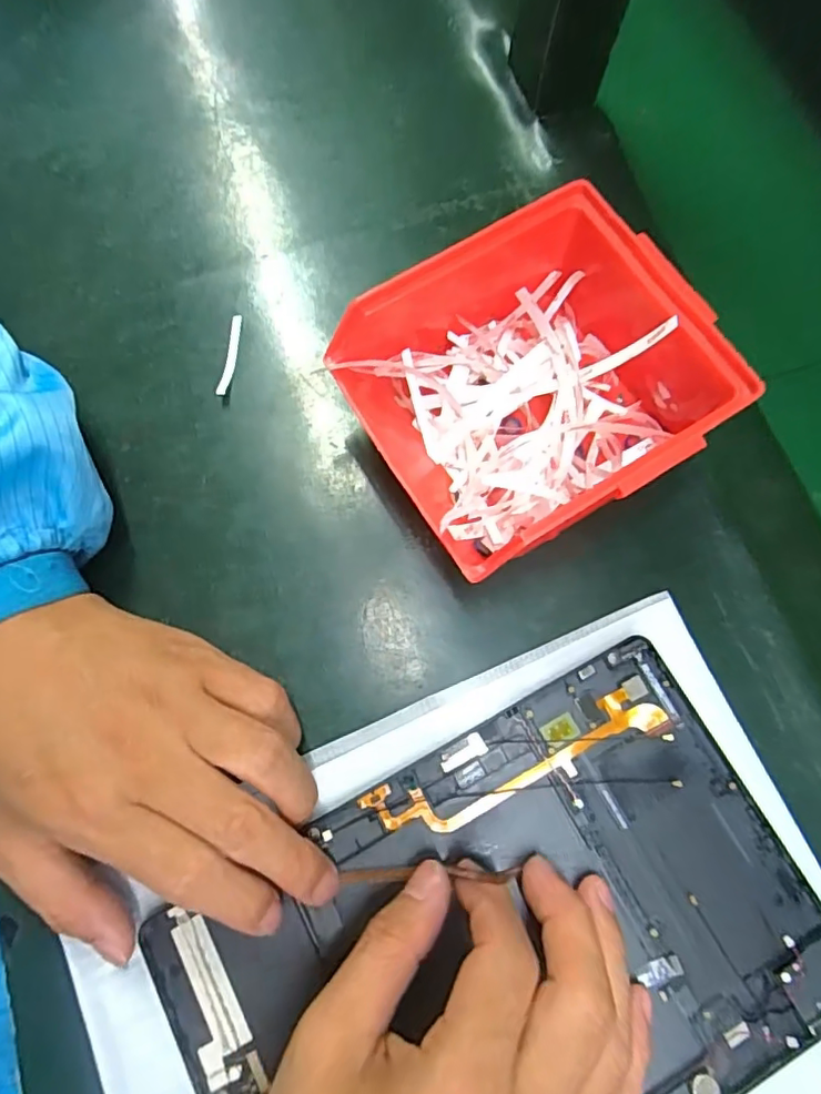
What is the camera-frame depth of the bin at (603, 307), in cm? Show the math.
Opposite edges: (387, 468), (684, 279)
Actual span across the view ≈ 15.4 cm
Apparent span = √((684 - 387)² + (468 - 279)²) = 352 px
Focal length ≈ 620 px
Distance = focal length · actual span / apparent span = 620 · 15.4 / 352 = 27.1 cm
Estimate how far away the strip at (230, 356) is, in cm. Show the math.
Opposite edges: (240, 315), (221, 398)
Actual span across the view ≈ 4.3 cm
Apparent span = √((240 - 221)² + (398 - 315)²) = 85 px
Distance = focal length · actual span / apparent span = 620 · 4.3 / 85 = 31.4 cm
